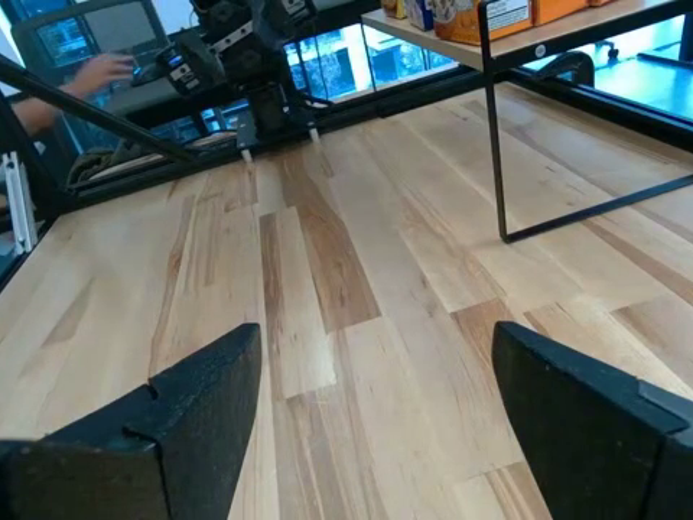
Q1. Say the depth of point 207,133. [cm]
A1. Approximately 89.9 centimetres.

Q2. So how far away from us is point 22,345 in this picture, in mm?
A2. Approximately 430 millimetres.

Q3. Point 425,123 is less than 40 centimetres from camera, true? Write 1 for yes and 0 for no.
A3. 0

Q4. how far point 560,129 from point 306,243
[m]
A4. Approximately 0.324 metres.

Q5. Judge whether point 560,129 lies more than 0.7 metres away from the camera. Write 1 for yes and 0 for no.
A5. 0

